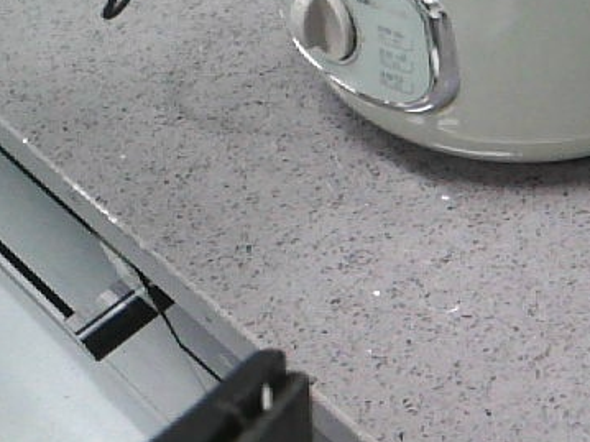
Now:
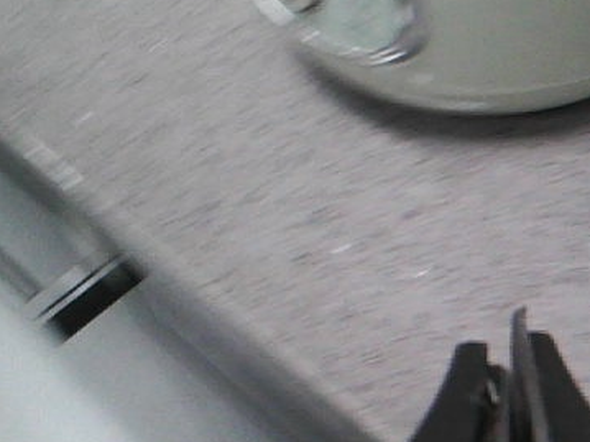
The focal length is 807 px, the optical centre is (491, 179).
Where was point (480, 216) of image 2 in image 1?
[512, 264]
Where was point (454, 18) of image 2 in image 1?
[492, 71]
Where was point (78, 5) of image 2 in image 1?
[114, 45]
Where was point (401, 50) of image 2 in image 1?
[433, 101]
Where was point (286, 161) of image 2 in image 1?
[320, 206]
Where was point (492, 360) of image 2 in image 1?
on the gripper
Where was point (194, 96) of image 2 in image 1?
[229, 138]
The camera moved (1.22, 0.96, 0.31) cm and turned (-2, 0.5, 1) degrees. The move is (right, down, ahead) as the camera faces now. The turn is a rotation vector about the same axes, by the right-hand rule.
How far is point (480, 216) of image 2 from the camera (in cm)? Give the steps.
Match in image 1: (512, 264)
Lens distortion: small
With the camera's turn undone = (512, 264) rotated by (2, -0.5, -1) degrees = (506, 235)
Shift in x = 506 − 480 = 26 px
Pixels from centre = 506 − 491 = 15 px
Depth = (focal length × move right − pixels from centre × move ahead) / shift = (807 × 1.22 − 15 × 0.31) / 26 = (984.54 − 4.65) / 26 = 979.89 / 26 = 37.7 cm
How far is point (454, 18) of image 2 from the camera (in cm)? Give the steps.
Match in image 1: (492, 71)
Lens distortion: small
With the camera's turn undone = (492, 71) rotated by (2, -0.5, -1) degrees = (483, 42)
Shift in x = 483 − 454 = 29 px
Pixels from centre = 483 − 491 = -8 px
Depth = (focal length × move right − pixels from centre × move ahead) / shift = (807 × 1.22 − (-8) × 0.31) / 29 = (984.54 − (-2.48)) / 29 = 987.02 / 29 = 34.0 cm
